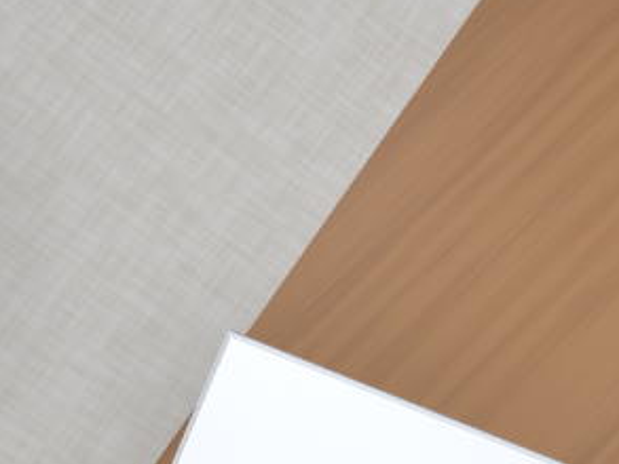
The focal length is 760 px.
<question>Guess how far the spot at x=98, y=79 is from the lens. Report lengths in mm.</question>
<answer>190 mm.</answer>
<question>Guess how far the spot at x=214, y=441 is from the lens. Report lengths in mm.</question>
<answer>111 mm.</answer>
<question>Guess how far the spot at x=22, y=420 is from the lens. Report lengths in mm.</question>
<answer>178 mm.</answer>
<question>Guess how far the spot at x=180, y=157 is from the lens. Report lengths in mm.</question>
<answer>189 mm.</answer>
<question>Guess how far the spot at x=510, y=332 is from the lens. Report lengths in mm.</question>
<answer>192 mm.</answer>
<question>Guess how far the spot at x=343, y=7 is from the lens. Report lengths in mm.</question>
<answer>198 mm.</answer>
